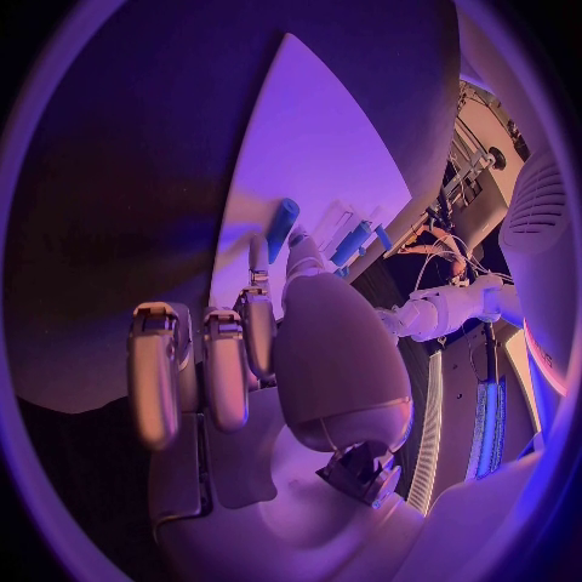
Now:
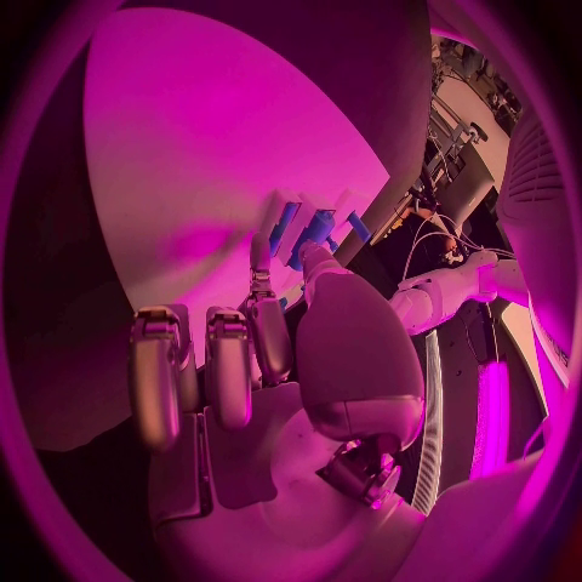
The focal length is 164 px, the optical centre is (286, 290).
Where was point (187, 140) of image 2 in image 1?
[304, 154]
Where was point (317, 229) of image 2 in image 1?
[356, 237]
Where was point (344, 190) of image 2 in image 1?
[377, 207]
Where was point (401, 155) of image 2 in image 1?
[423, 180]
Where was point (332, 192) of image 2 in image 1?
[369, 207]
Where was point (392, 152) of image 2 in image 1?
[416, 177]
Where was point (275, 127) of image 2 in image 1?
[350, 159]
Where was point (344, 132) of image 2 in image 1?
[387, 165]
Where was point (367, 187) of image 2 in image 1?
[393, 205]
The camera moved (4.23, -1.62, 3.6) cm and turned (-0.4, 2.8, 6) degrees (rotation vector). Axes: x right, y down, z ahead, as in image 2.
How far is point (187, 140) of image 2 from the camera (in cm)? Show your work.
Match in image 1: (304, 154)
Lens distortion: too large to triangulate
Depth by eye ~ 5.1 cm
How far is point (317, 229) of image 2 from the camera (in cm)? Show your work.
Match in image 1: (356, 237)
Lens distortion: too large to triangulate
Depth by eye ~ 14.4 cm
